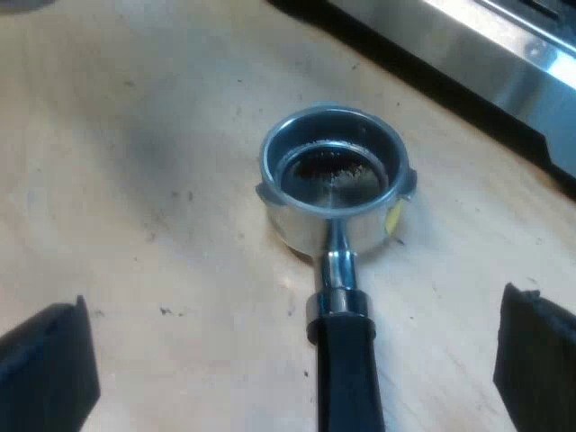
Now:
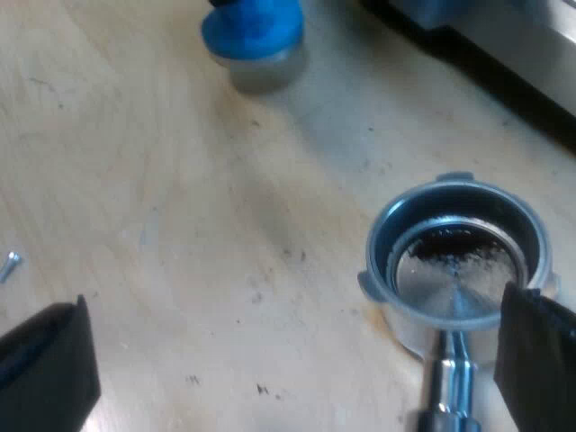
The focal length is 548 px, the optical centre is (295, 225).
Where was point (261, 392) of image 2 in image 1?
[165, 314]
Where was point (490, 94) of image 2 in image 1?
[340, 44]
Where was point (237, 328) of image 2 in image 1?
[135, 264]
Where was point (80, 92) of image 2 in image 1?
out of view
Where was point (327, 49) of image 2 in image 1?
[191, 15]
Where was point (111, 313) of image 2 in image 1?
[7, 268]
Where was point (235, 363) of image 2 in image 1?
[137, 293]
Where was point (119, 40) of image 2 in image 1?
out of view
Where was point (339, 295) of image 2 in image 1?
[227, 224]
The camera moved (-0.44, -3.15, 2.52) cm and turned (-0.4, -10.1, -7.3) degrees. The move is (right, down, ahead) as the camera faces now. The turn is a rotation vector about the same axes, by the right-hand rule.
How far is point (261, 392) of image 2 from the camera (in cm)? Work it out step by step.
In image 1: (165, 314)
Lens distortion: small
Corrected for the turn = (165, 314) rotated by (0.4, 10.1, 7.3) degrees = (254, 297)
Parallax in y = 297 - 392 = -95 px
Pixels from centre = 297 - 225 = 72 px
Depth = (focal length · move down - pixels from centre · move ahead) / parallax = (548 · (-3.15) - 72 · 2.52) / (-95) = (-1726.2 - 181.44) / (-95) = -1907.64 / (-95) = 20.1 cm
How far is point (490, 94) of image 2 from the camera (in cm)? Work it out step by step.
In image 1: (340, 44)
Lens distortion: small
Corrected for the turn = (340, 44) rotated by (0.4, 10.1, 7.3) degrees = (464, 47)
Parallax in y = 47 - 94 = -47 px
Pixels from centre = 47 - 225 = -178 px
Depth = (focal length · move down - pixels from centre · move ahead) / parallax = (548 · (-3.15) - (-178) · 2.52) / (-47) = (-1726.2 - (-448.56)) / (-47) = -1277.64 / (-47) = 27.2 cm
